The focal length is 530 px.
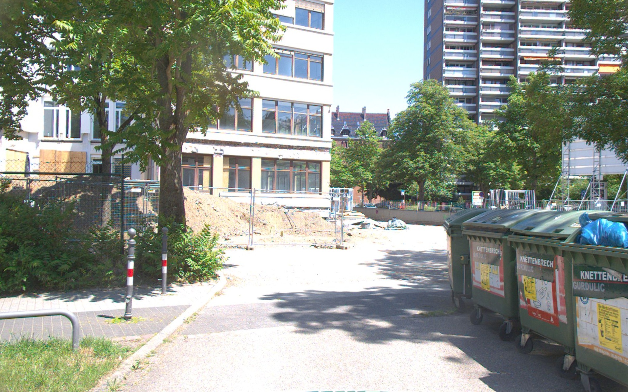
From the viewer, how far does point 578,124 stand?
13.9 metres

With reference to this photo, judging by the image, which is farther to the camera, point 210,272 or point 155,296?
point 210,272

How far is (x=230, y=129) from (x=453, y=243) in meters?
31.7

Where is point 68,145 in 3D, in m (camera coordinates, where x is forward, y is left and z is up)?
(40.86, 18.83, 3.70)

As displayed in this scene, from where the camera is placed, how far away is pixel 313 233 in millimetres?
26105

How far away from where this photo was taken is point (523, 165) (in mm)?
40613

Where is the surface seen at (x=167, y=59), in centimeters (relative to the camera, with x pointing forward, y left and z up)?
(1059, 291, 258)

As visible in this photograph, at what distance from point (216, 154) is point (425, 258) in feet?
80.0

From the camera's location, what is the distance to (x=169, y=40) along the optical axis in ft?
24.8

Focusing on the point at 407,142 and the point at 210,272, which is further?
the point at 407,142

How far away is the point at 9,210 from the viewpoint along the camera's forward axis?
8.71 meters

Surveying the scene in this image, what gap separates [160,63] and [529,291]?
317 inches

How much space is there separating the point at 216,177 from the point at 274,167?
4.62 metres

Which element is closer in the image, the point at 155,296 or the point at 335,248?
the point at 155,296

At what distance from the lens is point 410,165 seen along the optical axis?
1938 inches

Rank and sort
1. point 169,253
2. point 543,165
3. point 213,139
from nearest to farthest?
point 169,253 → point 213,139 → point 543,165

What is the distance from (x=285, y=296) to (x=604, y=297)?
5.18 m

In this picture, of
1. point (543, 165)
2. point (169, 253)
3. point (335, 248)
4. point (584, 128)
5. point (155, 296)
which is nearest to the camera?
point (155, 296)

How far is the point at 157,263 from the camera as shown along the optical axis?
9.25 meters

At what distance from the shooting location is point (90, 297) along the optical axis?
25.3 feet

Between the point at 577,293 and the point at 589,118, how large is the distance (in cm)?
1196

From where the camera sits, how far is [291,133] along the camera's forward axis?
40393 millimetres

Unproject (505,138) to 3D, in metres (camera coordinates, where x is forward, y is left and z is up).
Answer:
(39.50, -14.32, 4.12)
